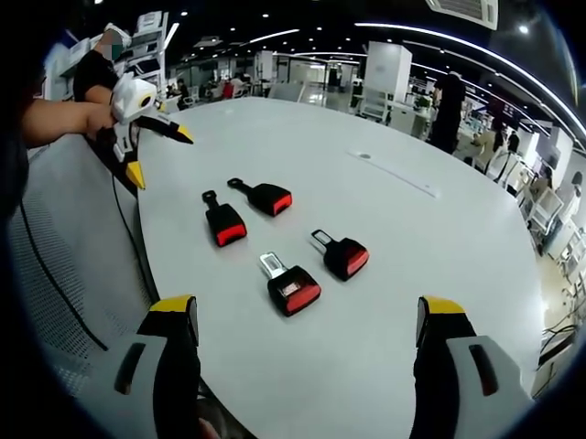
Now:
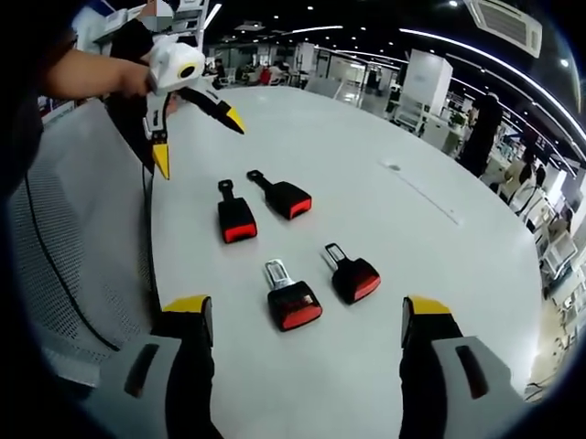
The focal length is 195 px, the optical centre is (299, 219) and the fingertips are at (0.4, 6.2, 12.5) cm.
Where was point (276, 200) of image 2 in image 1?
[259, 201]
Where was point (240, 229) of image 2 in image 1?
[230, 231]
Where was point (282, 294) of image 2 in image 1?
[281, 281]
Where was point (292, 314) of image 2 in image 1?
[293, 298]
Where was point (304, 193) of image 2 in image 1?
[283, 190]
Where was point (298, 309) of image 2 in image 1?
[299, 292]
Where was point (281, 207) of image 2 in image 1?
[264, 206]
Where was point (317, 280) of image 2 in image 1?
[310, 263]
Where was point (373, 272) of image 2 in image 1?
[359, 247]
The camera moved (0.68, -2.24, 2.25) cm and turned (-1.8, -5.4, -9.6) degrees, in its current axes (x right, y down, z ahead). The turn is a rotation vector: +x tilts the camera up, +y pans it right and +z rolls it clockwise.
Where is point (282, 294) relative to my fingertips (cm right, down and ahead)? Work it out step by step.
Match in image 1: (281, 281)
Lens distortion: too large to triangulate
Estimated depth ≈ 20.6 cm
Right of the camera ≈ -1.9 cm
Down from the camera ≈ 8.5 cm
From the fingertips = (right, down, depth) - fingertips = (-1.9, 8.5, 20.6) - (0.4, 6.2, 12.5) = (-2.3, 2.3, 8.1) cm
Would closing now pinch that exact spot? no
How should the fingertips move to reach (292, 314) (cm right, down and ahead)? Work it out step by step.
Match in image 1: (293, 298)
Lens distortion: too large to triangulate
Estimated depth ≈ 19.0 cm
Right of the camera ≈ -0.8 cm
Down from the camera ≈ 10.2 cm
From the fingertips = (right, down, depth) - fingertips = (-0.8, 10.2, 19.0) - (0.4, 6.2, 12.5) = (-1.2, 4.0, 6.5) cm
Would closing now pinch that exact spot? no
